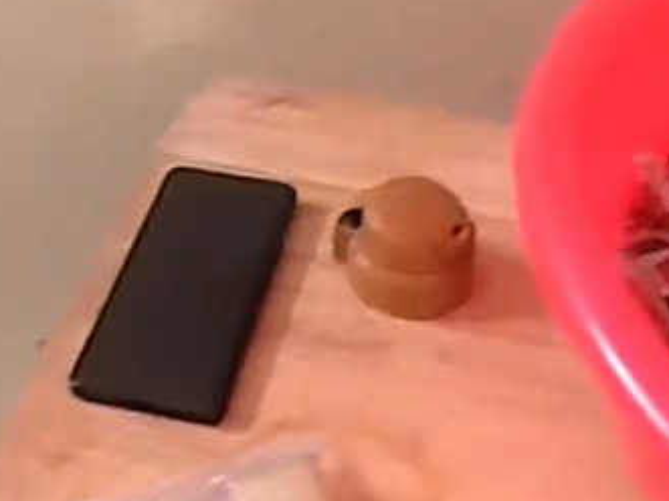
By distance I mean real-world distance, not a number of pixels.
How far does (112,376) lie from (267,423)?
0.260ft

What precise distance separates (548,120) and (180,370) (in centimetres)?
21.5

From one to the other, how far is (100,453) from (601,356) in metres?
0.249

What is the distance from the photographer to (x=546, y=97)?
463 mm

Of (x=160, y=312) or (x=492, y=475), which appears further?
(x=160, y=312)

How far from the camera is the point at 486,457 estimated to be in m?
0.515

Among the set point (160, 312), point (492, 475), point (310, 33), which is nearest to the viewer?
point (492, 475)

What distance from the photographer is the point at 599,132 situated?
47.6 centimetres

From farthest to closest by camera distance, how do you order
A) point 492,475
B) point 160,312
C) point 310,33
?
point 310,33 → point 160,312 → point 492,475

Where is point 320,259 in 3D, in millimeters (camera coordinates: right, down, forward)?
(-8, 5, 608)

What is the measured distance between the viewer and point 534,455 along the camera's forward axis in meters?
0.514

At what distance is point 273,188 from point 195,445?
17.6 centimetres

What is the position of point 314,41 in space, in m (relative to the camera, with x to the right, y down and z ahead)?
(-0.015, -0.153, 0.839)

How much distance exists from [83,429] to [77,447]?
0.035ft

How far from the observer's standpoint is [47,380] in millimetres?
547

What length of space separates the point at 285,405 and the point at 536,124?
0.181 metres

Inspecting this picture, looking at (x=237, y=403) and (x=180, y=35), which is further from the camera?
(x=180, y=35)

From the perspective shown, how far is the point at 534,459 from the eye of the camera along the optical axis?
51.3cm

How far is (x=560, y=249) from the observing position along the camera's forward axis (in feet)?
1.297

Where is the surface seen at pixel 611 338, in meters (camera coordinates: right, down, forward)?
(0.086, 0.027, 0.363)

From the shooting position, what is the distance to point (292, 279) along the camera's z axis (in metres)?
0.598

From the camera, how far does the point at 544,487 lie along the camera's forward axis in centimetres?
50.1

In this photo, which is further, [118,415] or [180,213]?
[180,213]
